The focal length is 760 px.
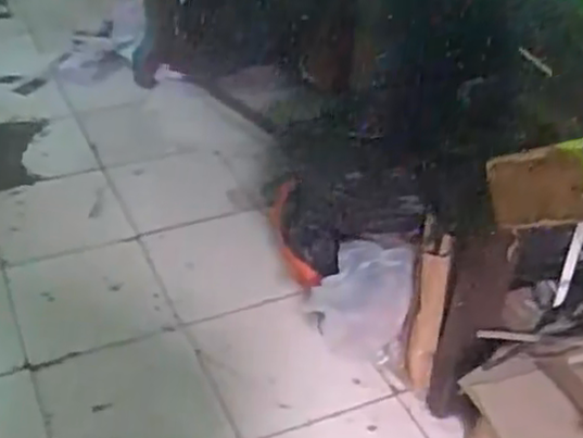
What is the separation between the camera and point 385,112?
1.30 m

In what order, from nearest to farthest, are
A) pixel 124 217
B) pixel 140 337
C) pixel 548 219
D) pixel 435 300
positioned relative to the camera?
pixel 548 219, pixel 435 300, pixel 140 337, pixel 124 217

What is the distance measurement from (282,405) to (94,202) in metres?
0.70

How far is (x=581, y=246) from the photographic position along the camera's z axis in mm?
1116

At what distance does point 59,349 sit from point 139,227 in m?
0.34

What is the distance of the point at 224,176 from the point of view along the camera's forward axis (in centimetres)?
177.6

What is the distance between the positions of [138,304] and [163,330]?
3.13 inches

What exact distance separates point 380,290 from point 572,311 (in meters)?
0.29

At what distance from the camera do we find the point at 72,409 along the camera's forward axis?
128.2 cm

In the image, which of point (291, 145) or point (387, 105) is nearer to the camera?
point (387, 105)

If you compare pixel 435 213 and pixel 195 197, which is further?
pixel 195 197

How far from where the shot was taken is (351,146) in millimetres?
1347

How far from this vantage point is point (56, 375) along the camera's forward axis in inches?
53.09

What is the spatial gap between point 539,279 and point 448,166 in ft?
0.71

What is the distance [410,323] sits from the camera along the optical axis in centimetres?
129.6

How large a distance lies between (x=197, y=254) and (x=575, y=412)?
797mm

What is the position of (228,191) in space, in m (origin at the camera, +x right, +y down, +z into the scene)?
(-0.144, -0.061, 1.722)

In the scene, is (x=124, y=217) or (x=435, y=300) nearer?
(x=435, y=300)

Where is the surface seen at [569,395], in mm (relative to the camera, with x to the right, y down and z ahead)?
(400, 257, 1144)

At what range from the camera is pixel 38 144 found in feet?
6.32

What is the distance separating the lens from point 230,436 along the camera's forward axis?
4.175 ft

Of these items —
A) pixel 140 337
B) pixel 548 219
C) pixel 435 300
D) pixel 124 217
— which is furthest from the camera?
pixel 124 217

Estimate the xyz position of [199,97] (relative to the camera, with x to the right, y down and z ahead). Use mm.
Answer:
(-247, -321, 2021)
